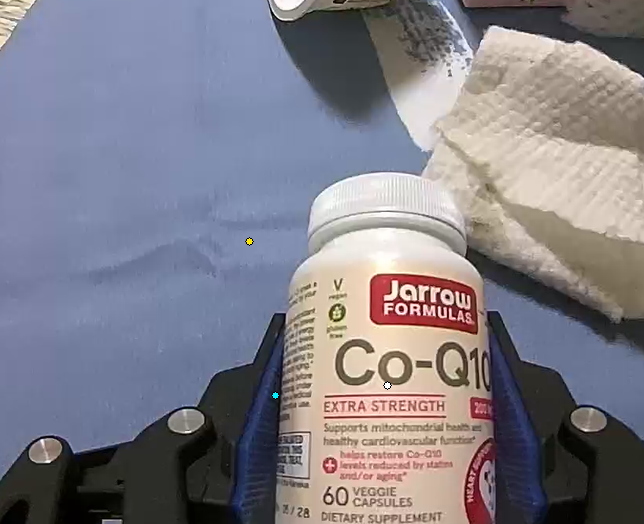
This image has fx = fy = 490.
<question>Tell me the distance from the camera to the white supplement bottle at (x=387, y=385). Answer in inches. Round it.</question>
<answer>about 3 inches</answer>
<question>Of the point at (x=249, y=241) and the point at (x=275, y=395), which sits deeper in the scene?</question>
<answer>the point at (x=249, y=241)</answer>
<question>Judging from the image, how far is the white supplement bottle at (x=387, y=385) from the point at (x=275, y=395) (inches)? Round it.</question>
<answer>about 1 inch</answer>
